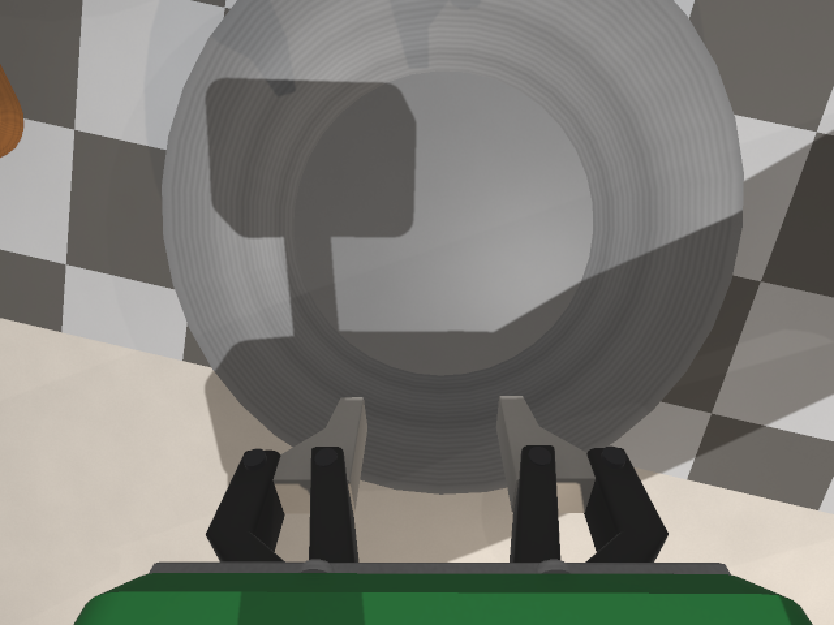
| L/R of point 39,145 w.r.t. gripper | Left. |
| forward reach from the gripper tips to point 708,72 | 6.9 centimeters. |
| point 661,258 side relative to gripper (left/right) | Right. |
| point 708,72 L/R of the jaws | Right. |
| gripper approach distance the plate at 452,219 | 6.9 centimeters. |
